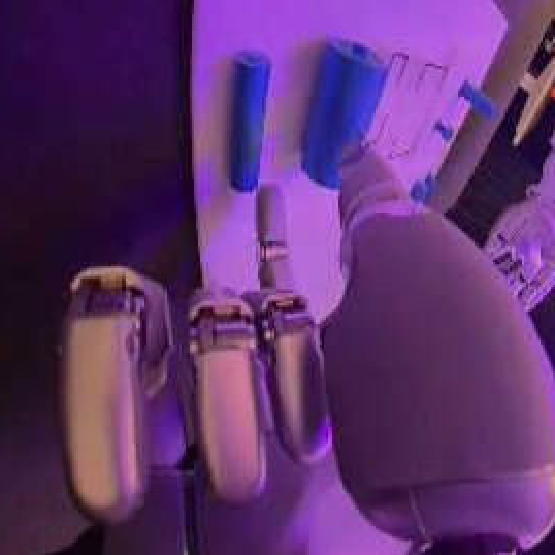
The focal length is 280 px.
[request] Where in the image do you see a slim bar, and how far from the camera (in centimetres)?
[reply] (250, 118), 11.1 cm
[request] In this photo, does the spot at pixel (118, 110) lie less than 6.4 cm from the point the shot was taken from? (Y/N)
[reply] N
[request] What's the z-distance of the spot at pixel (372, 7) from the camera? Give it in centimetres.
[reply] 11.5
